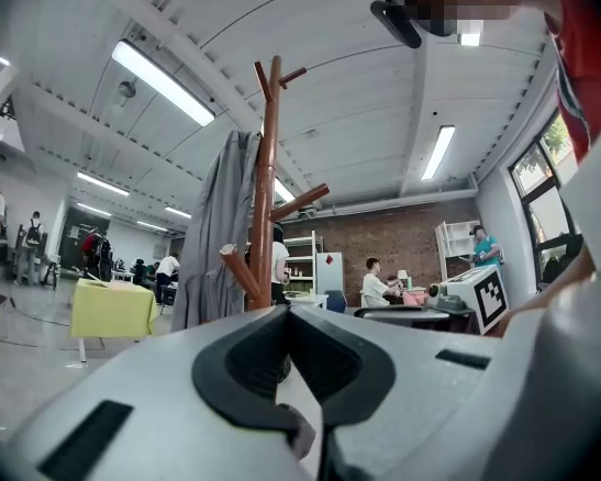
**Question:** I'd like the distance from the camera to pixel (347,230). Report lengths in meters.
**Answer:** 3.88

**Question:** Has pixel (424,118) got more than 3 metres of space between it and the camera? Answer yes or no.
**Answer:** no

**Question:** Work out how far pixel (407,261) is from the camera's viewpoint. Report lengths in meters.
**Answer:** 3.27

